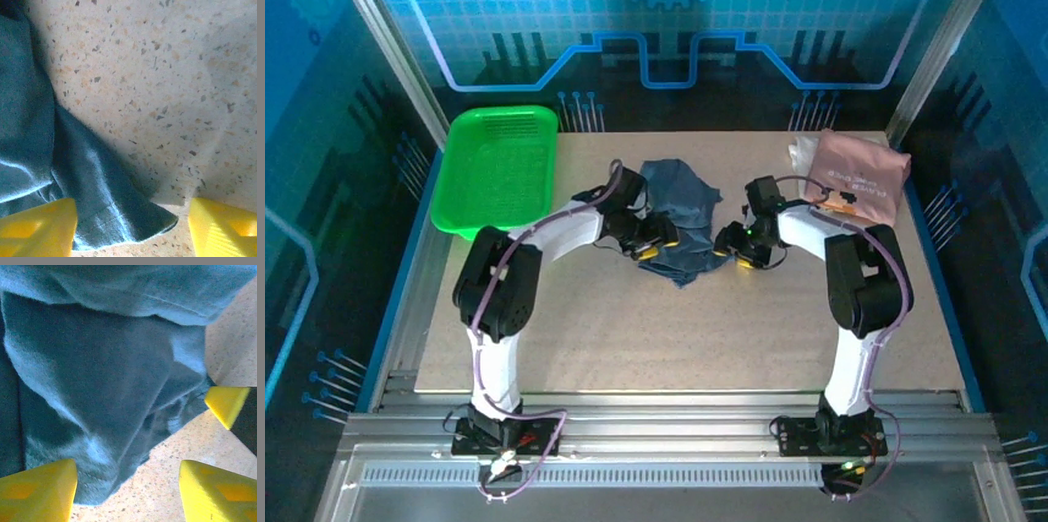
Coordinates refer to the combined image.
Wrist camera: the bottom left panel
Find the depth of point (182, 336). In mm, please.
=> 132
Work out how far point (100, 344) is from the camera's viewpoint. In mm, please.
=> 99
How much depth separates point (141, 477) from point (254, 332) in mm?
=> 53
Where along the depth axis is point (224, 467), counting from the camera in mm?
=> 318
